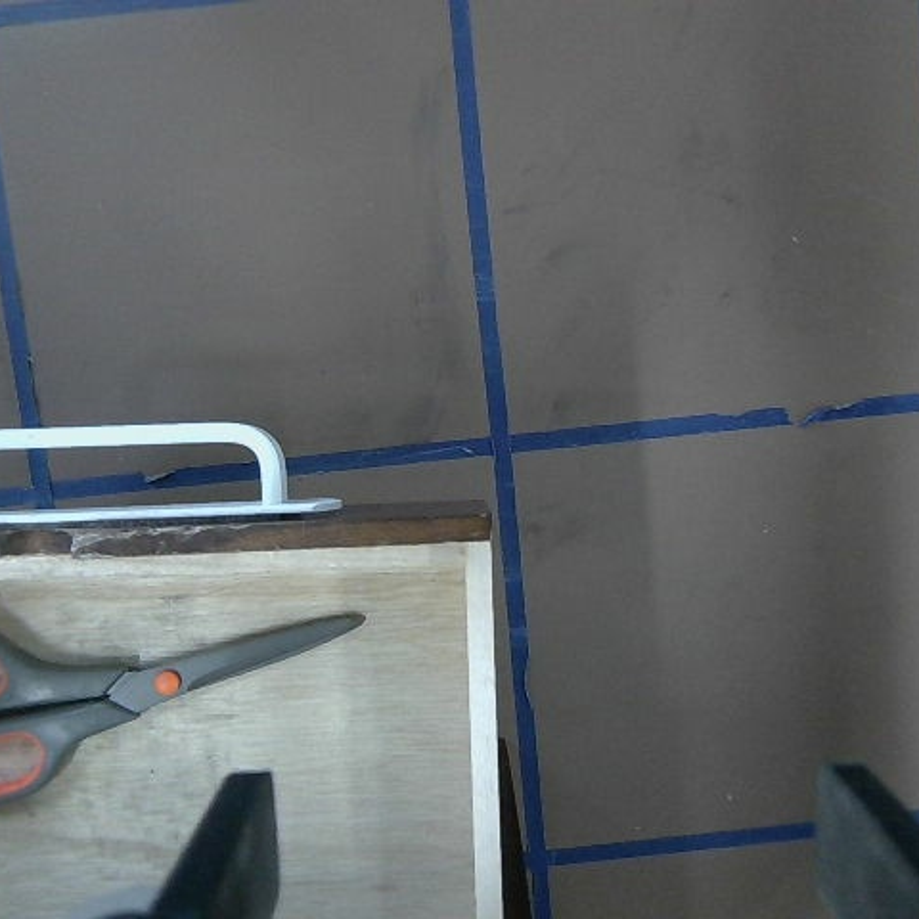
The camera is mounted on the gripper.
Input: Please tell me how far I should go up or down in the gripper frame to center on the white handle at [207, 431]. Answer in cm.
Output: You'd move 5.3 centimetres up.
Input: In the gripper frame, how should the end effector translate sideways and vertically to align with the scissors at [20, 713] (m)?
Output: Shift 0.190 metres to the left and 0.058 metres down.
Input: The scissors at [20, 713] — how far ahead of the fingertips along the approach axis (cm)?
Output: About 18.2 centimetres.
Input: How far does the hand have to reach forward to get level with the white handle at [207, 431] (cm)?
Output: 16.9 centimetres in the pointing direction.
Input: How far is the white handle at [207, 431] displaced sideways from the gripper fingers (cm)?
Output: Roughly 10.9 centimetres to the left.
